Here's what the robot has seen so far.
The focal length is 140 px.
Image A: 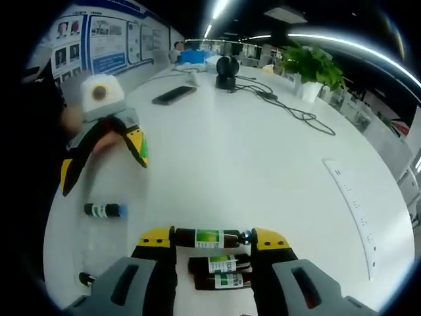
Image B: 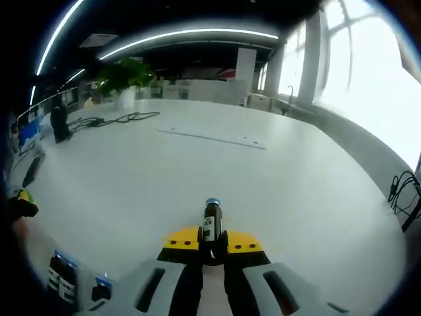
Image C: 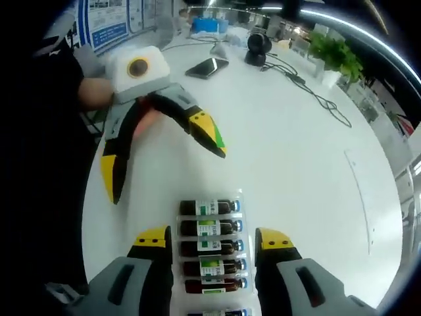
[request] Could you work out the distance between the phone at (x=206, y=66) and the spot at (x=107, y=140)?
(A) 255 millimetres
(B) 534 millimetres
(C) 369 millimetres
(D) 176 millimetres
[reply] C
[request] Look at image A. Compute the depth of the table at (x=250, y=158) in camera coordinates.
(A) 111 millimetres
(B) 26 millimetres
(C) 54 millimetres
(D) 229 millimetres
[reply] D
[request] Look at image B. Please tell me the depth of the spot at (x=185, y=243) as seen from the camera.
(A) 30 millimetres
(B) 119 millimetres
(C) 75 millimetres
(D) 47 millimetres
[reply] C
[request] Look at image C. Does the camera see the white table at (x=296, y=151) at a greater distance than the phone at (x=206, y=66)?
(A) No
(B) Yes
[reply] A
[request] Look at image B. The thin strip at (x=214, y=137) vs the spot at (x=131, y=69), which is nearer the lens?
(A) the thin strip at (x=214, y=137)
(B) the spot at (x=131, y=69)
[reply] A
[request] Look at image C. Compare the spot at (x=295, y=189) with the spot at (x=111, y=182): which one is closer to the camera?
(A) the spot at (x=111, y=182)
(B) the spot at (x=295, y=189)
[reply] A
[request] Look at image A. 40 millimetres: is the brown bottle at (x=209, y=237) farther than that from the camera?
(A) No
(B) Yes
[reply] B
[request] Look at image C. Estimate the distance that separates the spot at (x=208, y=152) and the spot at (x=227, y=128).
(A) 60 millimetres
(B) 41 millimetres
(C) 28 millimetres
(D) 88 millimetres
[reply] A
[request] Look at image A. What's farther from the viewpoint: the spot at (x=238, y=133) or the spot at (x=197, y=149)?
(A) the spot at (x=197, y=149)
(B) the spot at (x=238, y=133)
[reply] B
